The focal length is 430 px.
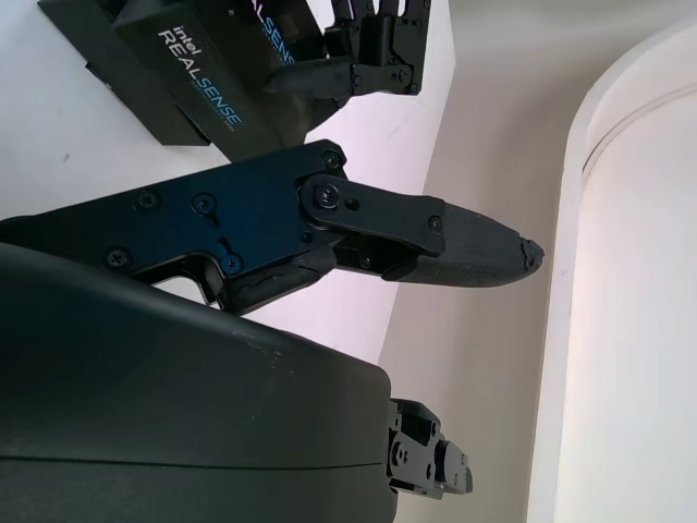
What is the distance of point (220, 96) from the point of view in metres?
0.21

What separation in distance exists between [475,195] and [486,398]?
34.3 centimetres

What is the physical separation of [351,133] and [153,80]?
300 millimetres

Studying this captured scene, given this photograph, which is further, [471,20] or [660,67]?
[471,20]

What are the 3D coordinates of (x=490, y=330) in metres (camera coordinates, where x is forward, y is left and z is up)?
(0.644, -0.200, -0.102)

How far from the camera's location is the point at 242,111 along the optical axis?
215mm

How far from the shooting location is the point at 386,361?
66.4 centimetres

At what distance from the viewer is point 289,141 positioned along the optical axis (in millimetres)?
238

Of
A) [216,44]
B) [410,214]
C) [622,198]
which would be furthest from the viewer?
[622,198]

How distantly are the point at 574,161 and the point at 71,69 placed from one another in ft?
1.91

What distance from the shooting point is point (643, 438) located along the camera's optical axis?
1.742 feet

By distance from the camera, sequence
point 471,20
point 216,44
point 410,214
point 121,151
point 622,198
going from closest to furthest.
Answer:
point 410,214 < point 216,44 < point 121,151 < point 622,198 < point 471,20

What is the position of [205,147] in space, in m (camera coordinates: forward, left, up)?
(0.285, 0.102, 0.077)

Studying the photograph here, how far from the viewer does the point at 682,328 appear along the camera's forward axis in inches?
22.24

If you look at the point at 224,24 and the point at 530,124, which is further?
the point at 530,124

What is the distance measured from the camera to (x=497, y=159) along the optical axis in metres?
0.77

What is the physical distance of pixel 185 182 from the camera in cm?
8.0

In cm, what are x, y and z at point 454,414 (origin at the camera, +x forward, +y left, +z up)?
(61.2, -13.9, -21.7)

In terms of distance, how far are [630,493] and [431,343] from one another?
0.30 meters

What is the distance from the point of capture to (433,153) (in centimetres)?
80.2

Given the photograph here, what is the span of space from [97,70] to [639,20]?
92.1cm

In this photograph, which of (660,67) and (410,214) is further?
(660,67)

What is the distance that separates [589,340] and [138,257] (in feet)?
2.09
